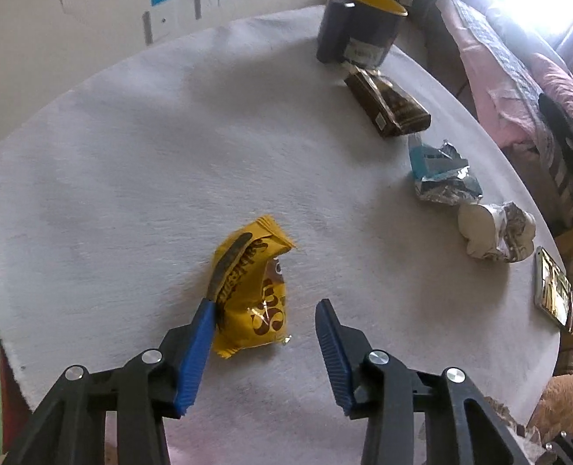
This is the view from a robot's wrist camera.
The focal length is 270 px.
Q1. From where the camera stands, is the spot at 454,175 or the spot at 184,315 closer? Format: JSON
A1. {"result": "spot at 184,315"}

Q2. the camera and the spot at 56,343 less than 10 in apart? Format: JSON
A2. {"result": true}

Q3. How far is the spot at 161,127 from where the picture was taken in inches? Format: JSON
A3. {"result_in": 6.9}

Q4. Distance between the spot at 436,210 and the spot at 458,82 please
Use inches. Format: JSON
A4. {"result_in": 31.2}

